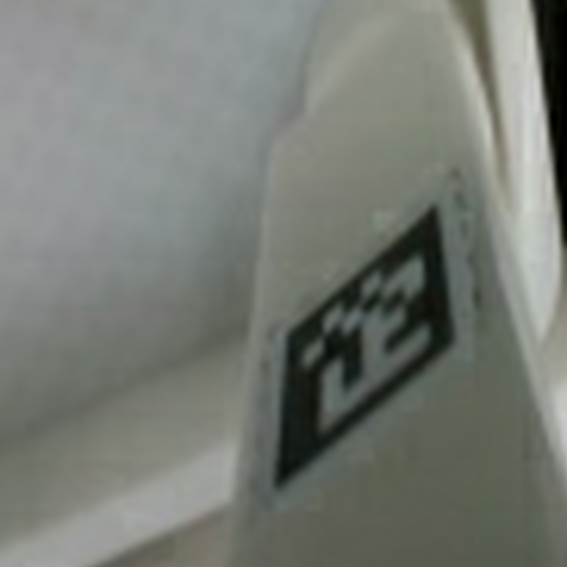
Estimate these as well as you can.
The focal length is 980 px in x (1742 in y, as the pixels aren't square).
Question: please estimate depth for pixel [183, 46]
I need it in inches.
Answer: 7.4

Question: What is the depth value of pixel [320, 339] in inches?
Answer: 4.5

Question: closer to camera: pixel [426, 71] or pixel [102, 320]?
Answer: pixel [426, 71]

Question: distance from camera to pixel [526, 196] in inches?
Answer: 6.4

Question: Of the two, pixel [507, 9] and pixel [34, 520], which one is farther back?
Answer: pixel [34, 520]

